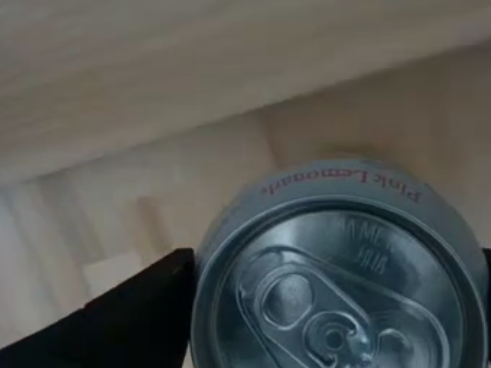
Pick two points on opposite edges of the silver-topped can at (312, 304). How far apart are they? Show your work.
True size ≈ 5.2 cm
Edge pixels: (195, 304), (484, 304)
Apparent size = 484 − 195 = 289 px
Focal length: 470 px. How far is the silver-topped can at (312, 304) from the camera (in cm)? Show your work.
Depth = focal length × true size / apparent size = 470 × 5.2 / 289 = 8.5 cm
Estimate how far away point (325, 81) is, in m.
0.144
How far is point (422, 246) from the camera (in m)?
0.083
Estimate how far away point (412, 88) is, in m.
0.175
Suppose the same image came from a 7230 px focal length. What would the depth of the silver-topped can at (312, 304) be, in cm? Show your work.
Depth = focal length × true size / apparent size = 7230 × 5.2 / 289 = 130.1 cm
